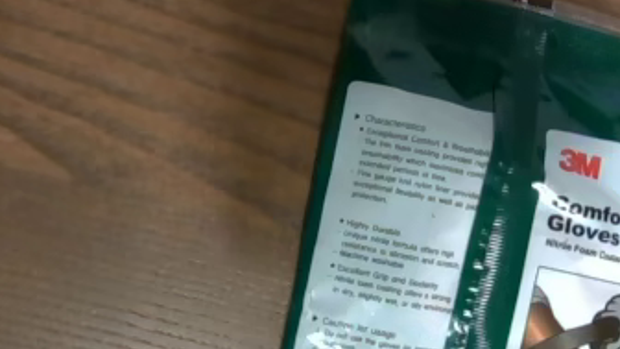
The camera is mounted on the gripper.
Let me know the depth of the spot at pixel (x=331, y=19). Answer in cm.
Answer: The spot at pixel (x=331, y=19) sits about 21.4 cm away.
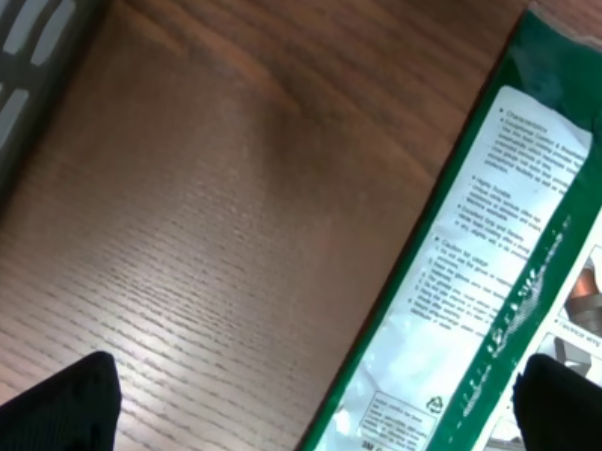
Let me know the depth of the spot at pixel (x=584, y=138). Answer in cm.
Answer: The spot at pixel (x=584, y=138) sits about 23.2 cm away.
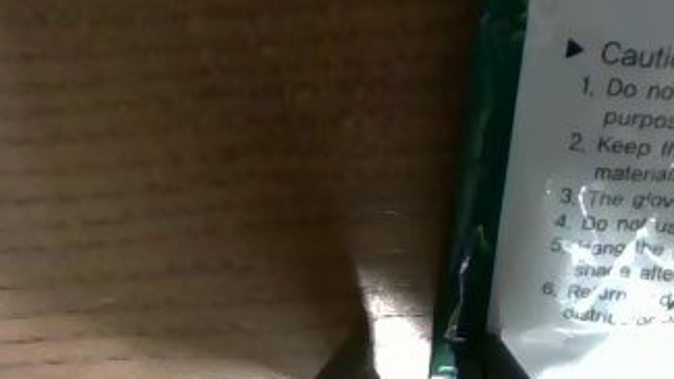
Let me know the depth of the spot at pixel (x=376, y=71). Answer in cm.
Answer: The spot at pixel (x=376, y=71) sits about 7.9 cm away.
